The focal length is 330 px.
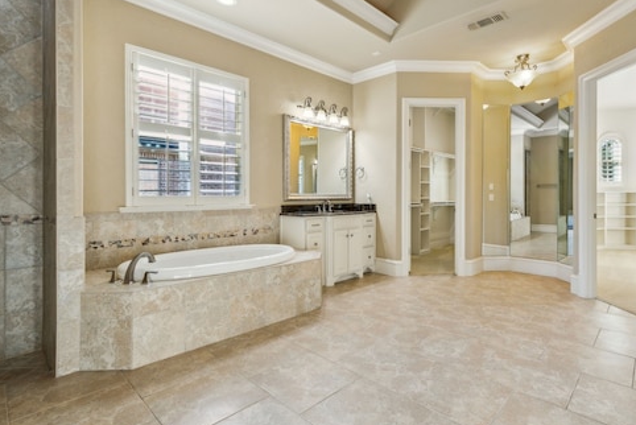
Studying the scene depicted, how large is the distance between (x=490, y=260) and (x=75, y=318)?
183 inches

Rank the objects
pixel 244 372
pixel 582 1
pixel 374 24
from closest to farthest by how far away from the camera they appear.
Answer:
pixel 244 372 < pixel 582 1 < pixel 374 24

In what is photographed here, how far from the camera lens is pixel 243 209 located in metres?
3.75

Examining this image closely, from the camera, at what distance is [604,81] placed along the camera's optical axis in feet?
15.1

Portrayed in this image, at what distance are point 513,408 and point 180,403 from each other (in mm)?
1753

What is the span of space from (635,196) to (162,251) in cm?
806

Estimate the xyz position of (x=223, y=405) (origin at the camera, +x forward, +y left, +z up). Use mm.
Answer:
(1853, 478, -1007)

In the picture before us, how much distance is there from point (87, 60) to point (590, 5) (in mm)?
4403

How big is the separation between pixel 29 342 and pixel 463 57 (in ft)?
16.6

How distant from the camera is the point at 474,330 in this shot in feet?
8.59

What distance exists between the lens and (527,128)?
4.91 metres

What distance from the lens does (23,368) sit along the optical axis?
241 centimetres

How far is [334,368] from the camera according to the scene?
2146 mm

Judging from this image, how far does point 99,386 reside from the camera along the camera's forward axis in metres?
2.13

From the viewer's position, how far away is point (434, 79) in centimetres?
426

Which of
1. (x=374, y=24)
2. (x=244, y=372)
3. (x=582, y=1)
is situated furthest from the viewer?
(x=374, y=24)

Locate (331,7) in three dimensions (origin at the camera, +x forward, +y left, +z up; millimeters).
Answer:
(3087, -148, 1976)

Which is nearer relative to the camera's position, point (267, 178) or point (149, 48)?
point (149, 48)

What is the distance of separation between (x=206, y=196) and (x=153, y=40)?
1.49m

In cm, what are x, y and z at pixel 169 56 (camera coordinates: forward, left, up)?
(319, 136, 147)

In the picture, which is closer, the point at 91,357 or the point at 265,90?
the point at 91,357

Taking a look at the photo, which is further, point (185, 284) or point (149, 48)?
point (149, 48)

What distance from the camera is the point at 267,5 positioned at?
3076mm
